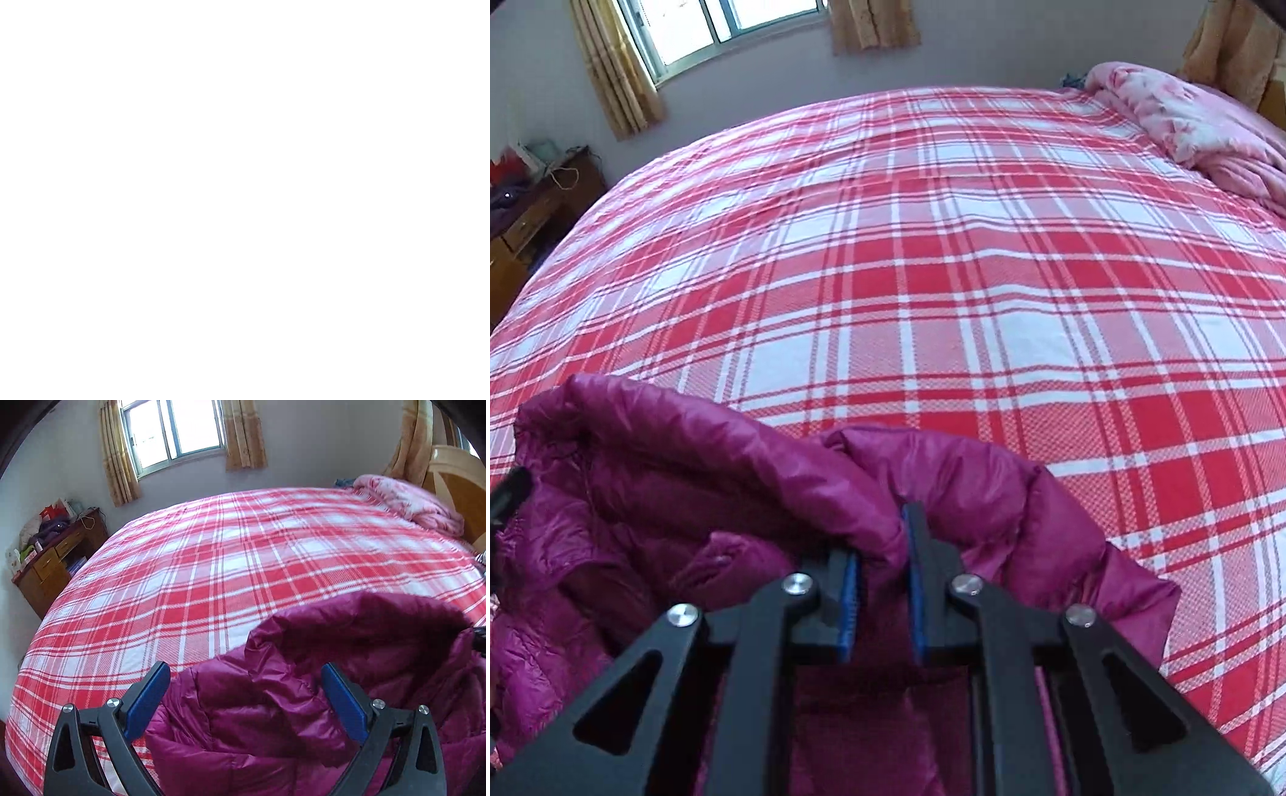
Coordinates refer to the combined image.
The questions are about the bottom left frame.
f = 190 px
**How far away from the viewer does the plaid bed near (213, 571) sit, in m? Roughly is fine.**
about 0.34m

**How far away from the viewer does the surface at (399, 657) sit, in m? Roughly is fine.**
about 0.12m

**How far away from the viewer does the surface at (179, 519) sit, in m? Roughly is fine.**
about 0.66m

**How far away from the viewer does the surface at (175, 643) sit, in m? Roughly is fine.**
about 0.23m

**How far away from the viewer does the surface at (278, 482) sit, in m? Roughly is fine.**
about 1.50m

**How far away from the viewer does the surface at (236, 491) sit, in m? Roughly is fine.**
about 1.57m

